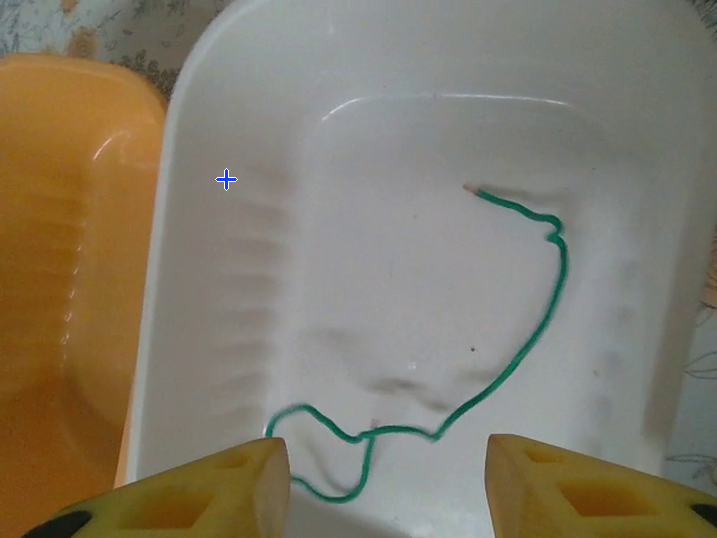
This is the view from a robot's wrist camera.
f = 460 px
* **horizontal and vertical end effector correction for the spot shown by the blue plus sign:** Left: 2.4 inches; up: 1.3 inches.
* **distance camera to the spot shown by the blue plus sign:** 7.0 inches.
